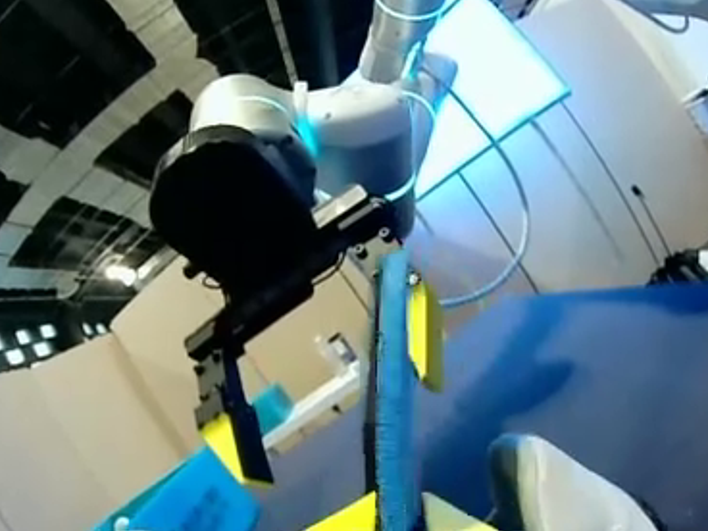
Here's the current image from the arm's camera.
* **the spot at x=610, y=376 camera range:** 305 mm
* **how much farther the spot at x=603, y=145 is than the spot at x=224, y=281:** 1757 mm
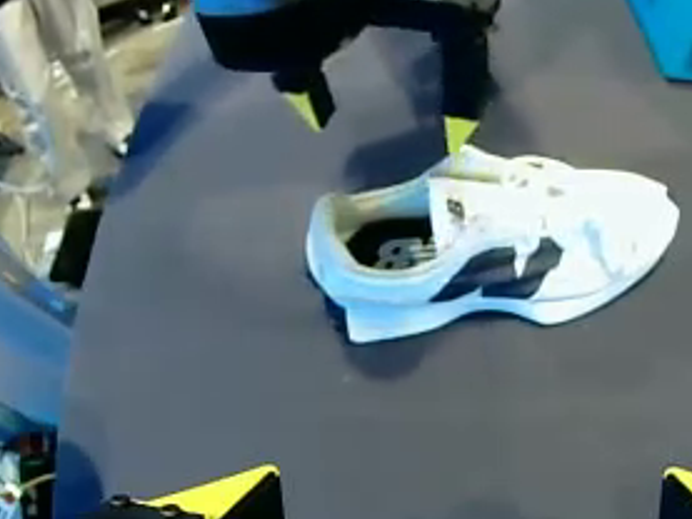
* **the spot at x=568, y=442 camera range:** 342 mm
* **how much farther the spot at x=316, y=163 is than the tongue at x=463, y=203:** 183 mm
